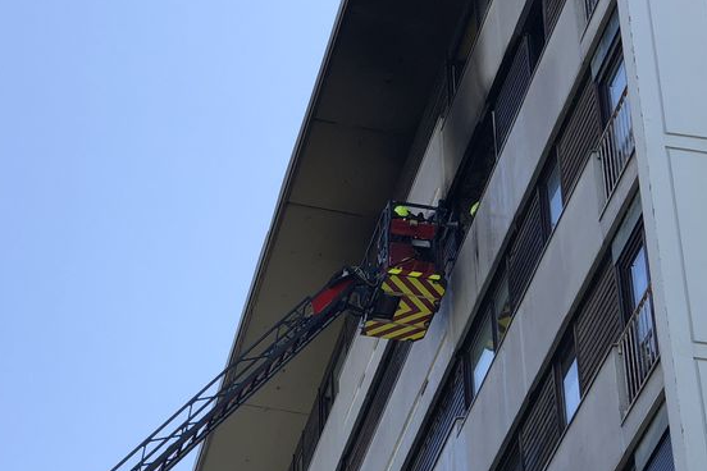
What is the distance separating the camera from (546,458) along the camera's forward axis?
21253 mm

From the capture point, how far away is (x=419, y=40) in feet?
105

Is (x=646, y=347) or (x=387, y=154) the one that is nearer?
(x=646, y=347)

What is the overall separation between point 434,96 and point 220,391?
740 cm

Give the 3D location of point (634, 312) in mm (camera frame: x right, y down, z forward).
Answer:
(3085, 850, 19218)

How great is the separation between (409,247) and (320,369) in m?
9.06

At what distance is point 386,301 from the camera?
2962 cm

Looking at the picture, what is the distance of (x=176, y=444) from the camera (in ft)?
112

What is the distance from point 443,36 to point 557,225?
33.6 feet

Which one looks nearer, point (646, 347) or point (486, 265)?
point (646, 347)

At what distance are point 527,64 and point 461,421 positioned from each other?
17.3 feet

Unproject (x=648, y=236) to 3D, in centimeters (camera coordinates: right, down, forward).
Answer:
(307, 1, 1823)

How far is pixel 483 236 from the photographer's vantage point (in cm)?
2594

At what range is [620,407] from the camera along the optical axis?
1896cm

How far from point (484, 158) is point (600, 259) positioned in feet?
24.0

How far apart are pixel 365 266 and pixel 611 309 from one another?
449 inches

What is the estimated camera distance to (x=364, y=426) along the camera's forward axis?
1271 inches

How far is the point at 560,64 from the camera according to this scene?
23.3 m

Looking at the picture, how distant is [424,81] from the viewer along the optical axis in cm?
3256

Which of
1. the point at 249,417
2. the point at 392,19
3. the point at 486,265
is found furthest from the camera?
the point at 249,417

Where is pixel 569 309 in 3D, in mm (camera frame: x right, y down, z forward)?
(2611, 891, 21185)

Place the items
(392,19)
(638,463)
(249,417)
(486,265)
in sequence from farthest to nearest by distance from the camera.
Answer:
(249,417)
(392,19)
(486,265)
(638,463)

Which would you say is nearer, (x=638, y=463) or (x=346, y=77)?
(x=638, y=463)
